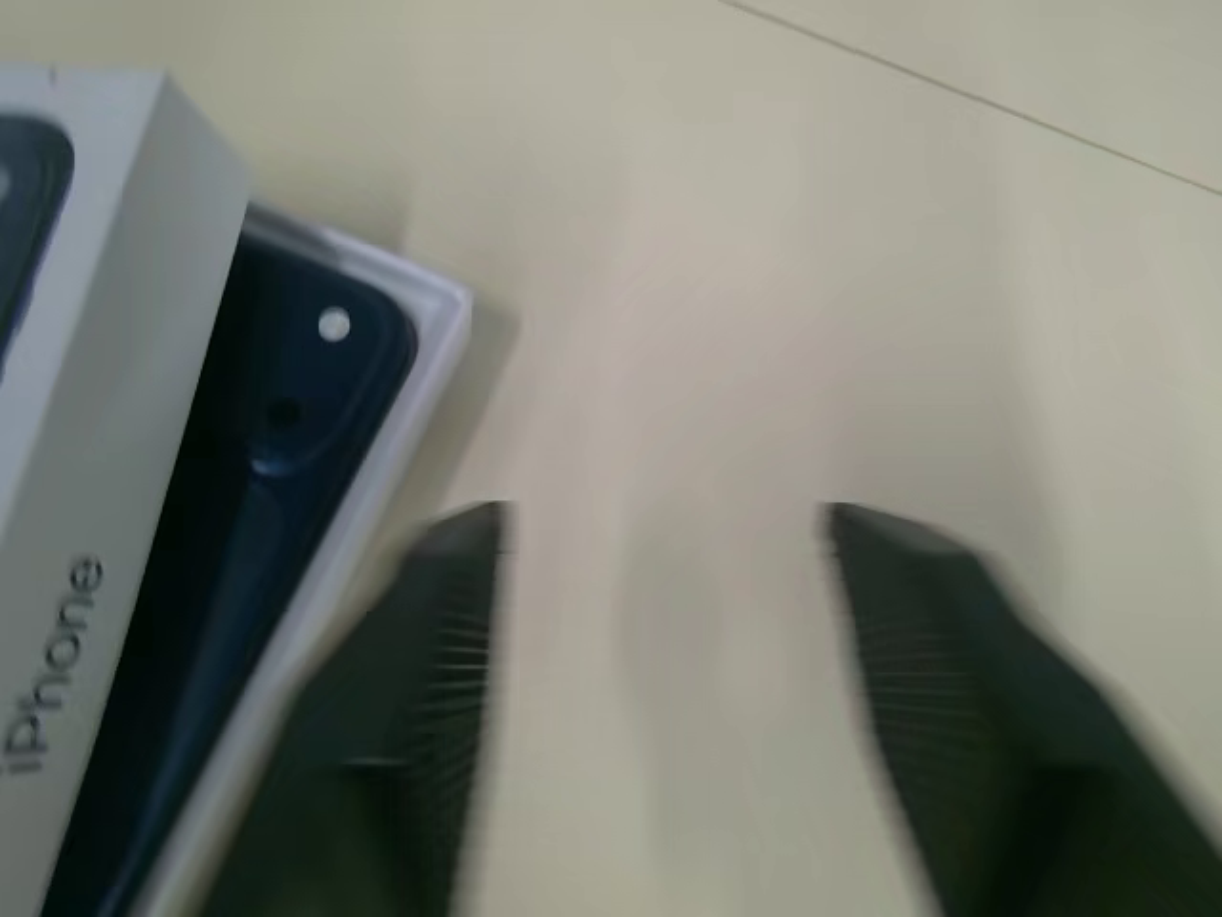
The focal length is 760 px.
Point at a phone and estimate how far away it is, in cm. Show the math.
Location: (312, 352)
Endpoints: (172, 824), (334, 272)
Size in the image = √((334 − 172)² + (824 − 272)²) = 575 px
True size ≈ 10.5 cm
Distance = focal length × true size ÷ size in the image = 760 × 10.5 ÷ 575 = 13.9 cm
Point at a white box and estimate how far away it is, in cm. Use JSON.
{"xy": [107, 344], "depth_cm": 10.6}
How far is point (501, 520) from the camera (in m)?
0.102
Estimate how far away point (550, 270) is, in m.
0.177
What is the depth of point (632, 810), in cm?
13.1
